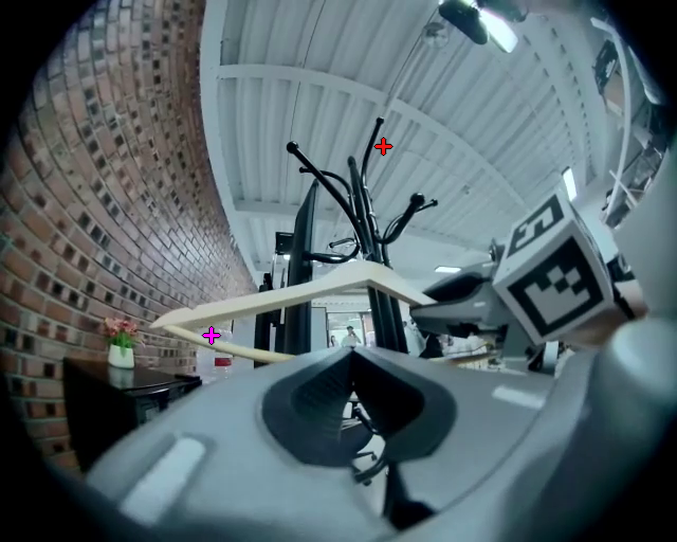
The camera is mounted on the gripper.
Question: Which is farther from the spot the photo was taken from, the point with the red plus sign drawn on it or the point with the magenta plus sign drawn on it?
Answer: The point with the red plus sign drawn on it

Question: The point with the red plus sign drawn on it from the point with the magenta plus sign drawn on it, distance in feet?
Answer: ~7.0 ft

